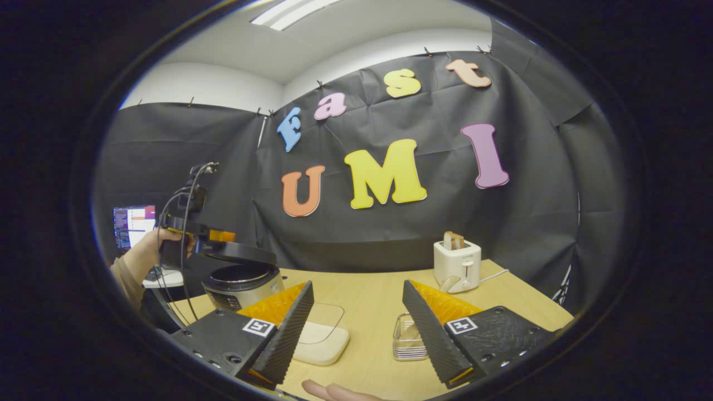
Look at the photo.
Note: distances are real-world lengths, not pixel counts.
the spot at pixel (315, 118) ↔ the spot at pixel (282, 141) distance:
31.6 centimetres
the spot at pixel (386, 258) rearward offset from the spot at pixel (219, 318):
74.5 centimetres
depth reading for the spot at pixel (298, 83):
161.2 centimetres
